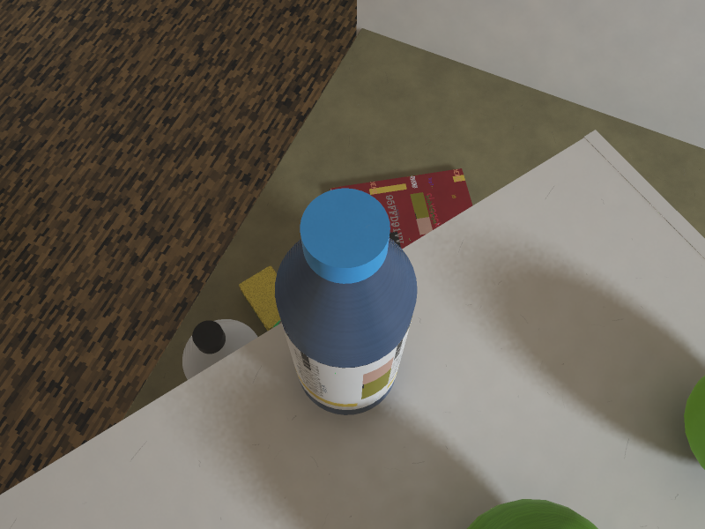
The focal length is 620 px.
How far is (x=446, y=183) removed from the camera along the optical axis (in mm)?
1027

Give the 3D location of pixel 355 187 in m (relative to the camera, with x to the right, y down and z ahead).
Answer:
(0.005, -0.127, 1.023)

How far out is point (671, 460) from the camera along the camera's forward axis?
13.43 inches

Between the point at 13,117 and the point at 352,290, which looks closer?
the point at 352,290

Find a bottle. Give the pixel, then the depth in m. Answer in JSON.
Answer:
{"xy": [345, 301], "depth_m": 0.223}

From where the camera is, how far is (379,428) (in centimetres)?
34.8

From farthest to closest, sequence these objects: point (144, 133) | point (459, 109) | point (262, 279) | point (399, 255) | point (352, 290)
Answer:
point (144, 133) > point (459, 109) > point (262, 279) > point (399, 255) > point (352, 290)

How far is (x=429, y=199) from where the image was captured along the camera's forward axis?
1.01 metres

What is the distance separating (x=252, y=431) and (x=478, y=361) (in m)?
0.14

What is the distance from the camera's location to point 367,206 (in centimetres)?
20.9

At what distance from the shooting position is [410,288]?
246 mm

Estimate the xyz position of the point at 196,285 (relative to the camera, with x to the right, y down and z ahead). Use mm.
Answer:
(-431, 57, 1706)

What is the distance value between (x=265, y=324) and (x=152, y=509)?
0.58 meters

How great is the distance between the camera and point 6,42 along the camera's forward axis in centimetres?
206.3

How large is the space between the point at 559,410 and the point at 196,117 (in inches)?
70.24

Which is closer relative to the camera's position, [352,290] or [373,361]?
[352,290]

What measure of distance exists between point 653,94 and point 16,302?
1604mm

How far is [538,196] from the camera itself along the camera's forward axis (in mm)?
410
